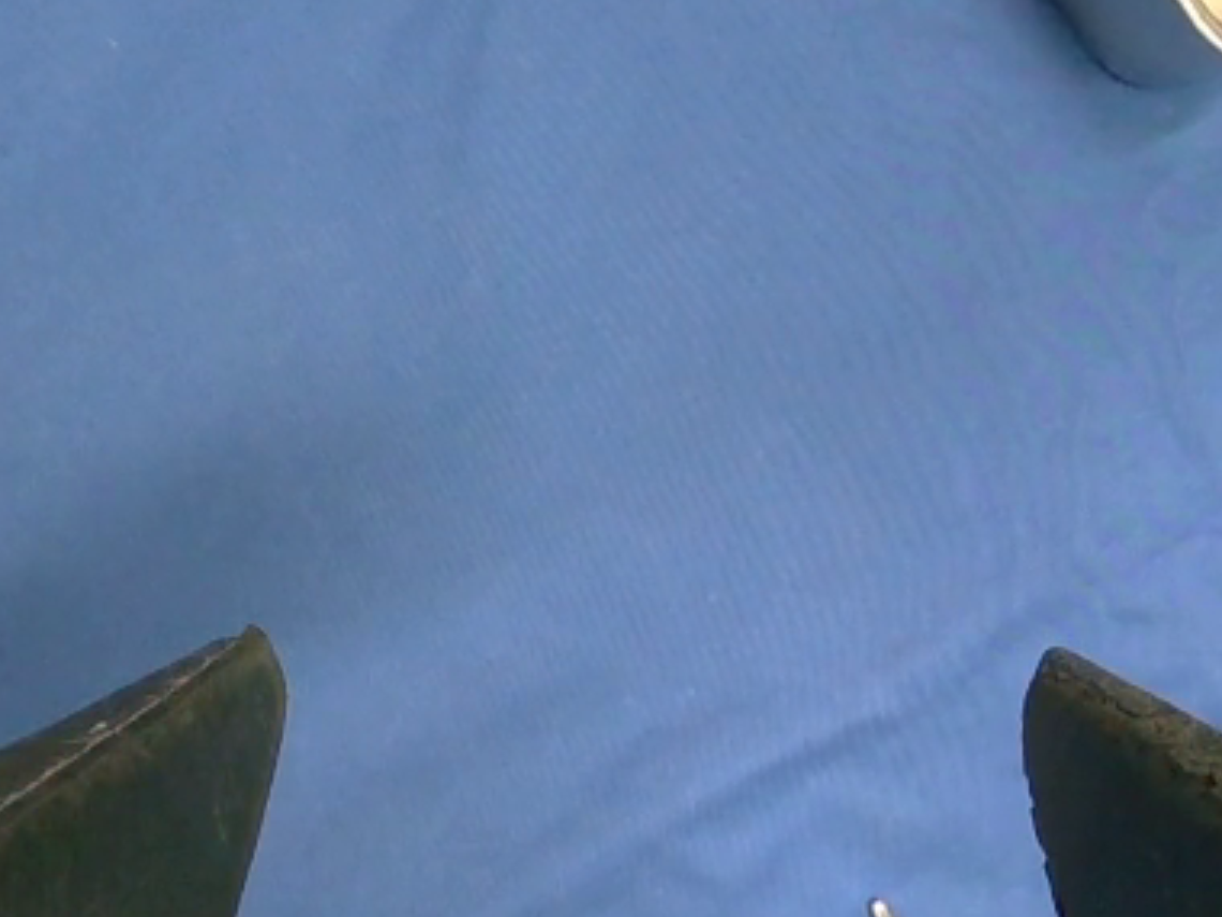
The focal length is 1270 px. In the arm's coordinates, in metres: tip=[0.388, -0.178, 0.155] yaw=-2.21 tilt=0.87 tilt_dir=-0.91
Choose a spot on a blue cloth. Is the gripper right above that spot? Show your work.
Blue cloth: at (506, 217)
Spot straight below the gripper: (471, 573)
Offset right in the image ≈ 0.008 m
Offset up in the image ≈ 0.078 m
Image right, in the arm's axes = (cos(yaw), sin(yaw)) = (cos(-2.21), sin(-2.21)) = (-0.597, -0.803)
Image up, in the arm's axes = (-sin(yaw), cos(yaw)) = (0.803, -0.597)
Move = offset right × image right + offset up × image up = 0.008 × (-0.597, -0.803) + 0.078 × (0.803, -0.597) = (0.058, -0.053) m
Target = tip + move = (0.388, -0.178) + (0.058, -0.053) = (0.446, -0.231) m
Length of the move = √(0.058² + (-0.053)²) = 0.079 m
Lined up (within 0.02 m)? 0.079 ≥ 0.02, so no
